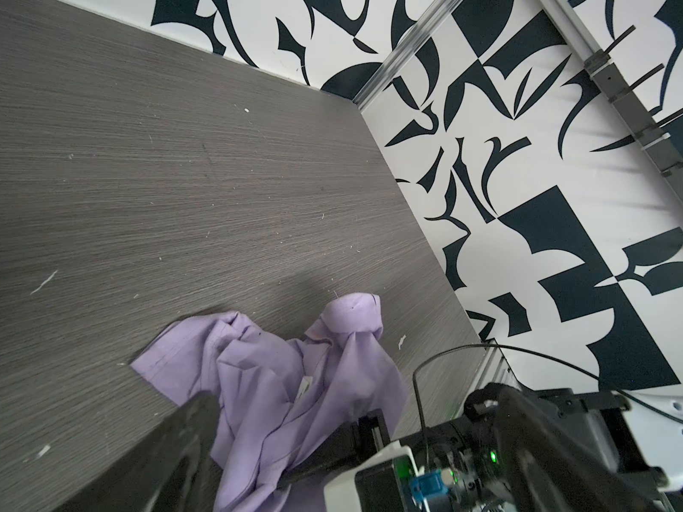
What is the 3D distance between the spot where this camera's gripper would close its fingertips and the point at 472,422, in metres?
0.176

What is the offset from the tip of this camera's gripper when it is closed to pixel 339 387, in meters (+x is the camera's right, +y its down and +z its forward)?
(-0.004, 0.070, 0.185)

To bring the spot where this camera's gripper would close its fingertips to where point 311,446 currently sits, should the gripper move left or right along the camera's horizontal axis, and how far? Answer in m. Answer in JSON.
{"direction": "left", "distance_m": 0.028}

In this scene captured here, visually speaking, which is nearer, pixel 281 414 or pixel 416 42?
pixel 281 414

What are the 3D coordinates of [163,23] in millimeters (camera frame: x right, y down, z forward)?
(-279, -341, 447)

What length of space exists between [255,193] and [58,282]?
0.233 metres

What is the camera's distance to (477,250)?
72.3 centimetres

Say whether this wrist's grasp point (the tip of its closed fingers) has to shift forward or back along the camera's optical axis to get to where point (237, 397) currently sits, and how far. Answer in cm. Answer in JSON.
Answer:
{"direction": "forward", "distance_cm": 16.7}

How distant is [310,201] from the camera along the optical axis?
1.635ft

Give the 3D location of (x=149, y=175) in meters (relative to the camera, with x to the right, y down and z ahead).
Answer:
(-0.219, -0.087, 0.334)

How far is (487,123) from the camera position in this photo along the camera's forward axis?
653 millimetres

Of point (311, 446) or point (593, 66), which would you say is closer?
point (311, 446)

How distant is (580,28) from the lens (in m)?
0.504

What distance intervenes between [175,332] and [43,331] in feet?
0.288

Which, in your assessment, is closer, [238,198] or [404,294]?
[238,198]

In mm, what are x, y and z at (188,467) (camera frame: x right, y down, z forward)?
(-43, 56, 86)

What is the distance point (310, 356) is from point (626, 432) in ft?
0.889

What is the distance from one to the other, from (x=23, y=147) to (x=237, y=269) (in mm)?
214

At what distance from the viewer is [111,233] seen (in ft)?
0.942

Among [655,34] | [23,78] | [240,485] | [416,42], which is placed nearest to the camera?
[240,485]

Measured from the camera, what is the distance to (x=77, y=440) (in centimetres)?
22.2

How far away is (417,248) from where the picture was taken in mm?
680

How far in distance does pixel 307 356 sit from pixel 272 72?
1.893ft

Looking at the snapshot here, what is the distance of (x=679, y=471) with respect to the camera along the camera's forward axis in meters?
0.197

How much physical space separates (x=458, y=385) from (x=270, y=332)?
40.1 centimetres

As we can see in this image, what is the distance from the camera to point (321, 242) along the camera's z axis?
1.553 ft

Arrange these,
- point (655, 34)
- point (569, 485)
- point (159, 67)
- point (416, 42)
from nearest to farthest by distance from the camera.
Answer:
point (569, 485) → point (159, 67) → point (655, 34) → point (416, 42)
